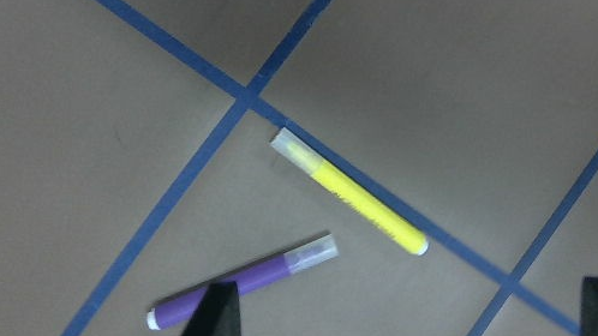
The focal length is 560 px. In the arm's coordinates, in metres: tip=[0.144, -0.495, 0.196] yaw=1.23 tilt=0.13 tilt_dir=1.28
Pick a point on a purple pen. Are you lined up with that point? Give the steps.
Purple pen: at (174, 311)
Where the gripper would land: (342, 152)
Error right in the image ≈ -0.106 m
Error up in the image ≈ -0.095 m
Image right, in the arm's axes = (cos(yaw), sin(yaw)) = (cos(1.23), sin(1.23)) = (0.334, 0.942)
Image up, in the arm's axes = (-sin(yaw), cos(yaw)) = (-0.942, 0.334)
Move = error right * image right + error up * image up = -0.106 * (0.334, 0.942) + (-0.095) * (-0.942, 0.334) = (0.054, -0.132) m
Target = tip + move = (0.144, -0.495) + (0.054, -0.132) = (0.198, -0.627) m
Length of the move = sqrt(0.054^2 + (-0.132)^2) = 0.143 m
Lined up (within 0.02 m)? 0.143 >= 0.02, so no
